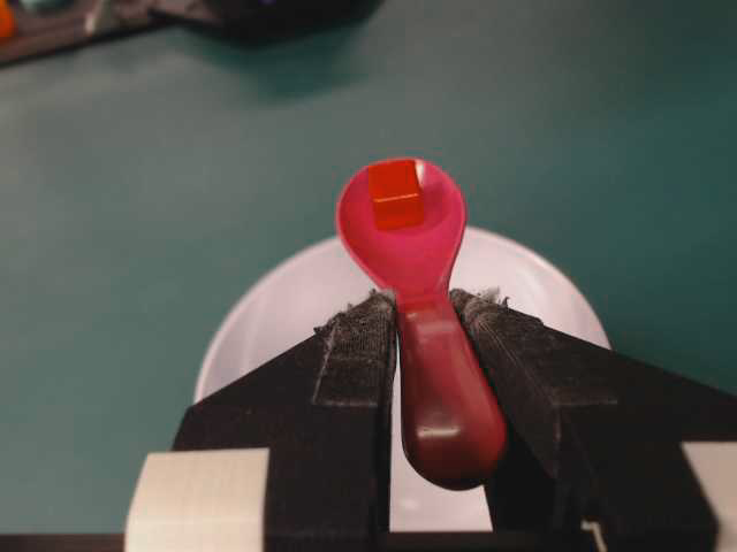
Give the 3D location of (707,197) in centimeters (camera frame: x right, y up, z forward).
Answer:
(18.2, 4.7, 39.5)

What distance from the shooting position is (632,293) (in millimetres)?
362

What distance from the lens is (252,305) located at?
308 mm

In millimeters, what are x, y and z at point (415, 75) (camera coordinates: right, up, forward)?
(35, 146, 515)

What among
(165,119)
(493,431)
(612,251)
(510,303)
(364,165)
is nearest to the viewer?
(493,431)

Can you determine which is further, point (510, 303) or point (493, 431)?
point (510, 303)

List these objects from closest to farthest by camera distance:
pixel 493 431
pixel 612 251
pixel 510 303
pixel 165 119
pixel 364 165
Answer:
pixel 493 431
pixel 510 303
pixel 612 251
pixel 364 165
pixel 165 119

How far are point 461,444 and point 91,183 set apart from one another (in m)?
0.43

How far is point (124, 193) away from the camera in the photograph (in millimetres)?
483

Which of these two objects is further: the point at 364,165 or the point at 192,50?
the point at 192,50

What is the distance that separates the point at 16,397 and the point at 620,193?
337 mm

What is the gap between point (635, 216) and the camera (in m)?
0.40

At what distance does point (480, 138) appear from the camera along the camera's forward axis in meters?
0.46

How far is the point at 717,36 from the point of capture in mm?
486

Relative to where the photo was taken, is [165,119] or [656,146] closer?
[656,146]

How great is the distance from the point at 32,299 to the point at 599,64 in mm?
381

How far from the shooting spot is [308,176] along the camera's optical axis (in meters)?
0.46

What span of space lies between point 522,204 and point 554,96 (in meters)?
0.10

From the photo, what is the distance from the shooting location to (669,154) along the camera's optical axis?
422 millimetres

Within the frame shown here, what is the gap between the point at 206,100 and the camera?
21.18 inches

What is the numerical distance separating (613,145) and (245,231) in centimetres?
22.0

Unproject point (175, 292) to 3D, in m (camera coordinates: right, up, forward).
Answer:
(-0.105, -0.003, 0.416)

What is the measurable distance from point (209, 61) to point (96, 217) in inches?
6.78
